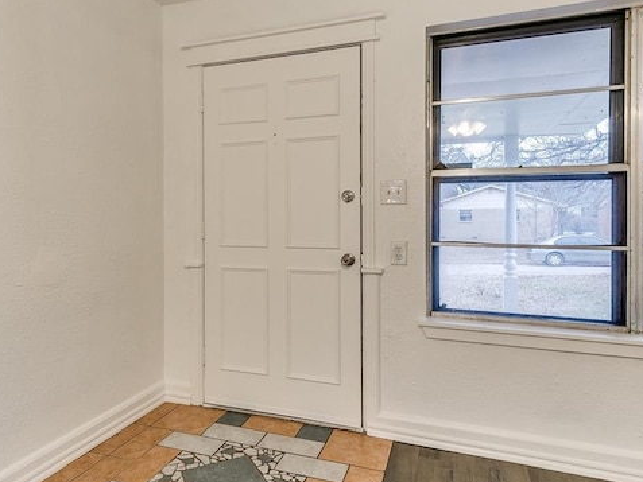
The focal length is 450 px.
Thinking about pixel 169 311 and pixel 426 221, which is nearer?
pixel 426 221

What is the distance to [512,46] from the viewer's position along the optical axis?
230 centimetres

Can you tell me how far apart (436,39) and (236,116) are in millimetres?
1185

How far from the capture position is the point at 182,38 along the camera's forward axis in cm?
267

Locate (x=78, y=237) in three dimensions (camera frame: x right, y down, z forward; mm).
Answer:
(-1214, -18, 2143)

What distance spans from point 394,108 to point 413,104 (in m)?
0.10

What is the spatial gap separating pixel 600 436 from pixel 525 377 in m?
0.38

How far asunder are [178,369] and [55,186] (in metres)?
1.40

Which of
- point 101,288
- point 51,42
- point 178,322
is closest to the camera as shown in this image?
point 51,42

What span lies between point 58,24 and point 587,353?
2.90 metres

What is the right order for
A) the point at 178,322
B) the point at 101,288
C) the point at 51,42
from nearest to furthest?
the point at 51,42
the point at 101,288
the point at 178,322

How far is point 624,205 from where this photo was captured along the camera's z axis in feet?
7.21

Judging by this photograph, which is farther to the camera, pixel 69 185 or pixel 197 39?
pixel 197 39

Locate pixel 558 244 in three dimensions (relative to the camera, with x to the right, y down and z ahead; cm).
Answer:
(114, 1, 229)

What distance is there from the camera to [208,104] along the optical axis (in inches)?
104

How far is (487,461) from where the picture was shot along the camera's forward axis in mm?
2300

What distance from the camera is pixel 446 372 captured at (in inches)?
94.2

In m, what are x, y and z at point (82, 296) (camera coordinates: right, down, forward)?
(-1.21, 0.28, 2.19)

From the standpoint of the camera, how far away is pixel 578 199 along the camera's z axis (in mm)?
2265

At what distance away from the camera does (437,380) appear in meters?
2.41

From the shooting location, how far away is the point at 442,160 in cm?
243

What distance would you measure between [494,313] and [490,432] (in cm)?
58

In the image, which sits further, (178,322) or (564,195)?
(178,322)
